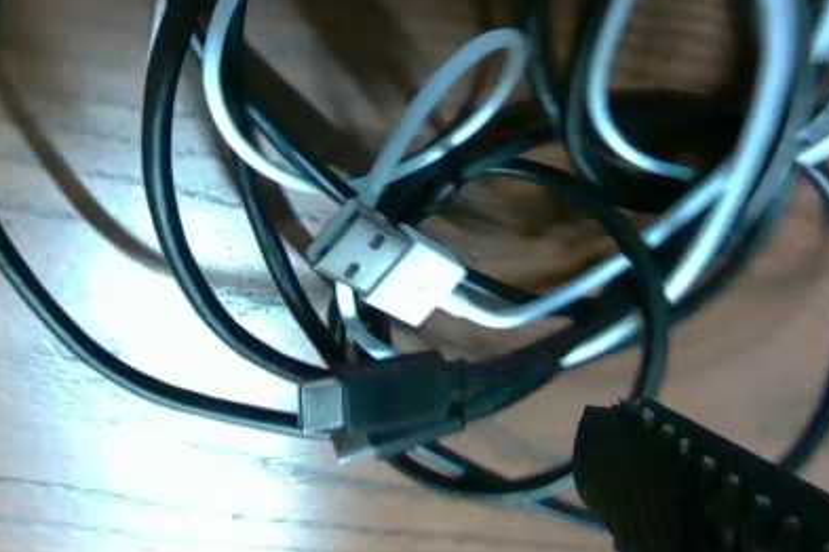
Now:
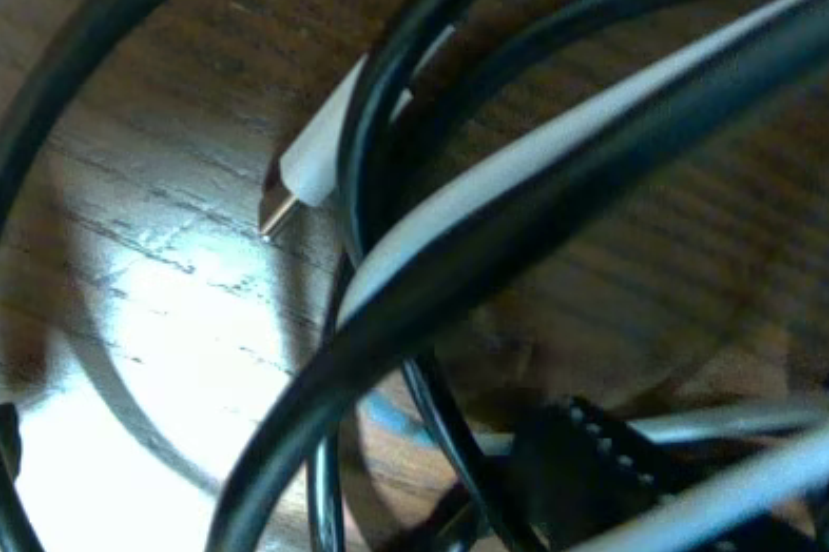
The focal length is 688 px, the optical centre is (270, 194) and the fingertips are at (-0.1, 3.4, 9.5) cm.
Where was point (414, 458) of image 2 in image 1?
[316, 195]
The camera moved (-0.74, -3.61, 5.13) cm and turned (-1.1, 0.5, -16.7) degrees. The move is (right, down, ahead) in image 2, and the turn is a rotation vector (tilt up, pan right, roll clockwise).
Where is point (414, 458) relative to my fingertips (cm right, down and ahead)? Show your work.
Same point in image 1: (316, 195)
Lens distortion: small
With the camera's turn undone = (316, 195) rotated by (1.1, -0.5, 16.7) degrees = (310, 194)
Disparity in y = 194 - 458 = -264 px
Pixels from centre = 194 - 194 = 0 px
Depth = (focal length · move down - pixels from centre · move ahead) / disparity = (688 · (-3.61) - 0 · 5.13) / (-264) = (-2483.68 - 0) / (-264) = -2483.68 / (-264) = 9.4 cm
Right of the camera = (x - centre x) · depth / focal length = (414 - 270) · 9.4 / 688 = 2.0 cm
Down from the camera = (y - centre y) · depth / focal length = (458 - 194) · 9.4 / 688 = 3.6 cm
Offset = (right, down, depth) - fingertips = (2.0, 3.6, 9.4) - (-0.1, 3.4, 9.5) = (2.1, 0.2, -0.1) cm
Between the fingers? maybe
